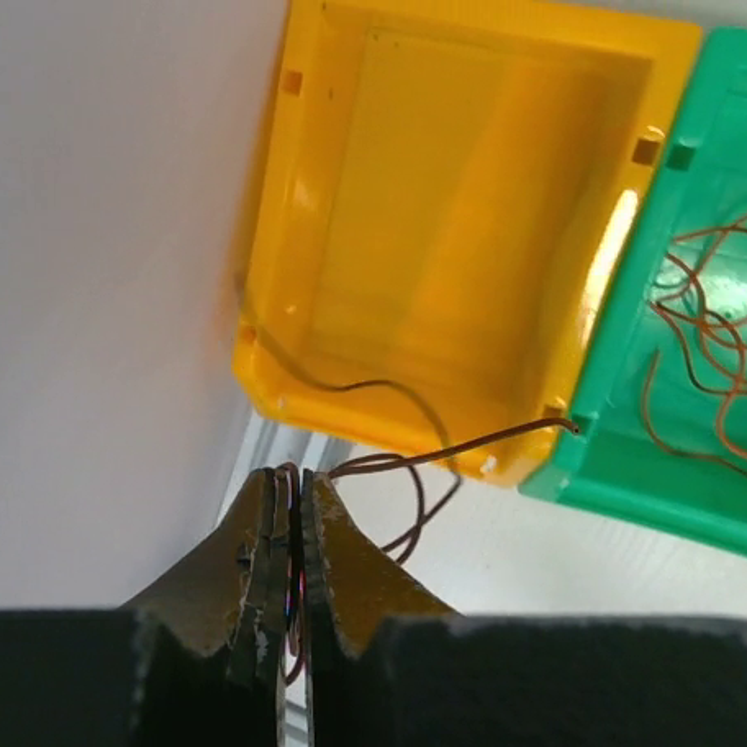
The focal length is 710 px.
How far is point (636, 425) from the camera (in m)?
0.309
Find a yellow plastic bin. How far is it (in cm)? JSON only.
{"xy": [472, 118], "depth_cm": 28.5}
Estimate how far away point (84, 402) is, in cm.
20.0
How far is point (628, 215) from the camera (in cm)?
21.7
